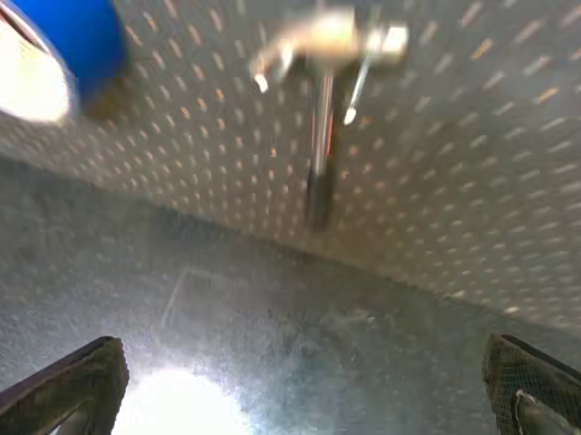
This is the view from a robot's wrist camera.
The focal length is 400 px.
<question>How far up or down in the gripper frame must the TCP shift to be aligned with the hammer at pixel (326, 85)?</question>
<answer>up: 3.9 centimeters</answer>
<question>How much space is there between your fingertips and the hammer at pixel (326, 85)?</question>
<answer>14.5 centimeters</answer>
